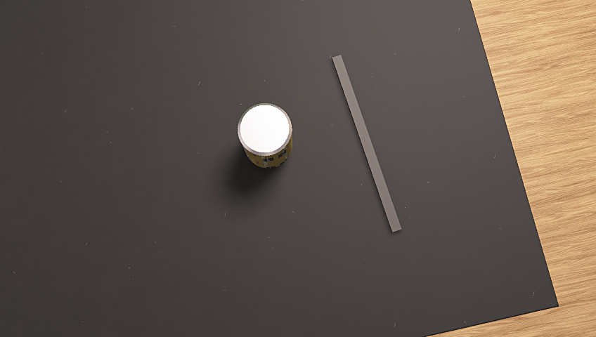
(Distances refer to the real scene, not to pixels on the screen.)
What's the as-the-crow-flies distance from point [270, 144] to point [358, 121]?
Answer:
179 mm
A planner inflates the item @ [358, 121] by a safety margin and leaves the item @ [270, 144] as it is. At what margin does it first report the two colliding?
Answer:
101 mm
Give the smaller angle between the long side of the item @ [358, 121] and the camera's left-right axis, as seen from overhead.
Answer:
72 deg
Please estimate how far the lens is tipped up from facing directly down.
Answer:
9 deg
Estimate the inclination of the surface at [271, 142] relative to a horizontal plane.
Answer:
0 deg
